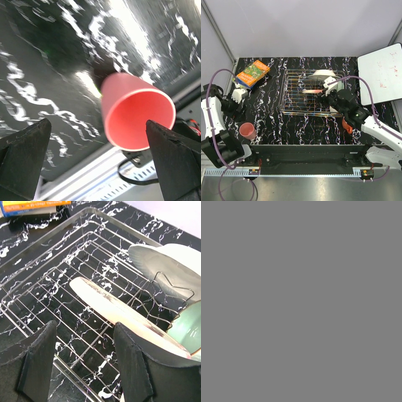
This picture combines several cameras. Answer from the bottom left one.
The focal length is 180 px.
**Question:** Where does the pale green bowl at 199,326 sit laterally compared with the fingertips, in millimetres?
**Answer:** right 205 millimetres

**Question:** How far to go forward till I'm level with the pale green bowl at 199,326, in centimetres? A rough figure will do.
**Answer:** 9 centimetres

